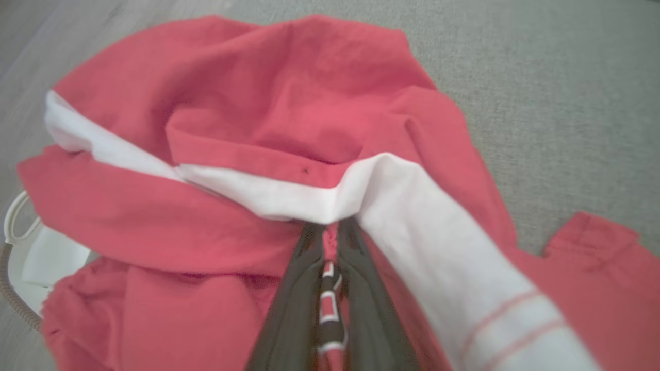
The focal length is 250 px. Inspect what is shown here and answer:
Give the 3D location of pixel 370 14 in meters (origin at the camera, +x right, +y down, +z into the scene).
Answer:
(0.025, -0.111, 0.151)

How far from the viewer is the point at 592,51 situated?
0.411 feet

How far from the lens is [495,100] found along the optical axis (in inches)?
4.67

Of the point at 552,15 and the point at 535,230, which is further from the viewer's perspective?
the point at 552,15

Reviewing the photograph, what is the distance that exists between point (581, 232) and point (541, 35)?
117 millimetres

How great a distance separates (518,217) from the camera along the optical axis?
0.099 meters

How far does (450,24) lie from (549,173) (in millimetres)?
100

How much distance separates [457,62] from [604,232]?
0.325 feet

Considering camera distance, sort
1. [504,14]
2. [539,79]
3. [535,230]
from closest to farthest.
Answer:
[535,230]
[539,79]
[504,14]

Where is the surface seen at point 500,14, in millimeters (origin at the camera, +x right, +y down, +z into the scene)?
(99, -107, 142)

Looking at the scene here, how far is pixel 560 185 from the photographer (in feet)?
0.332

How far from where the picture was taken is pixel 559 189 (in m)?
0.101

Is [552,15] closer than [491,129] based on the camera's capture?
No

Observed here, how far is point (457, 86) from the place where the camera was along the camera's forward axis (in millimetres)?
124

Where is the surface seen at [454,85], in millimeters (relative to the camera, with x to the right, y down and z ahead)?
(62, -56, 124)

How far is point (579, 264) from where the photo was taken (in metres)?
0.082

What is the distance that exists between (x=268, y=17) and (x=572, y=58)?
7.01 inches

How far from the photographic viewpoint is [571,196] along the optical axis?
0.325ft

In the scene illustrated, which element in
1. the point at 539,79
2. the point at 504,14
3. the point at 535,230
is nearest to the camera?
the point at 535,230

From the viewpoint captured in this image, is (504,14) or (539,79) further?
(504,14)

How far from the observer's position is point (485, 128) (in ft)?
0.373

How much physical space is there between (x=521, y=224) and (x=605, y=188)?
41 millimetres

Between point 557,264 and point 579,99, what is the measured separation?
87 mm
